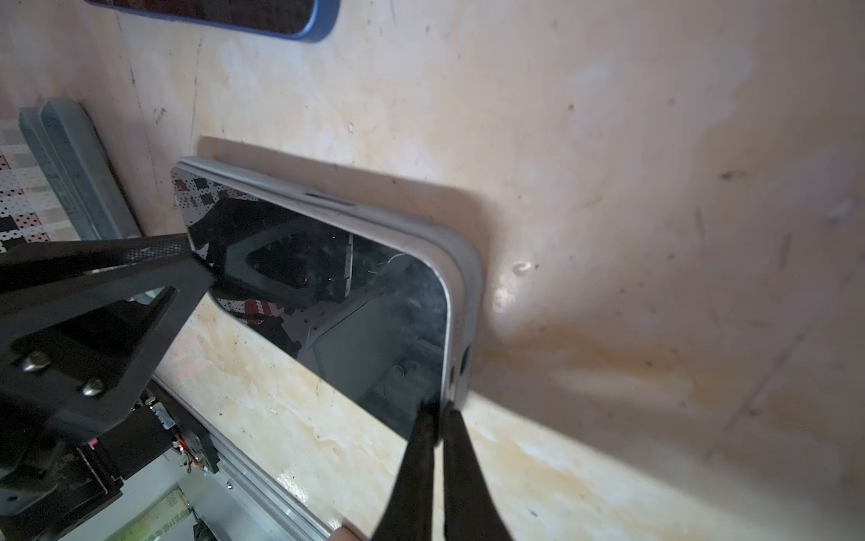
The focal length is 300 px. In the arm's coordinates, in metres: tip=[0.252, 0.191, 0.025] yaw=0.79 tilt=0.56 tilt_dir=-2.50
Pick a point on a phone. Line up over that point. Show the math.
Phone: at (352, 282)
Going straight down, the gripper lands at: (461, 396)
Gap right in the picture ≈ -0.030 m
Gap up in the picture ≈ 0.042 m
Picture right, in the arm's axes = (cos(yaw), sin(yaw)) = (cos(0.79), sin(0.79)) = (0.704, 0.710)
Picture up, in the arm's axes = (-sin(yaw), cos(yaw)) = (-0.710, 0.704)
Move = gap right × picture right + gap up × picture up = -0.030 × (0.704, 0.710) + 0.042 × (-0.710, 0.704) = (-0.051, 0.008) m
Target = tip + move = (0.252, 0.191) + (-0.051, 0.008) = (0.201, 0.199) m
Length of the move = √((-0.051)² + 0.008²) = 0.052 m
Lined up already (within 0.02 m)? 0.052 ≥ 0.02, so no
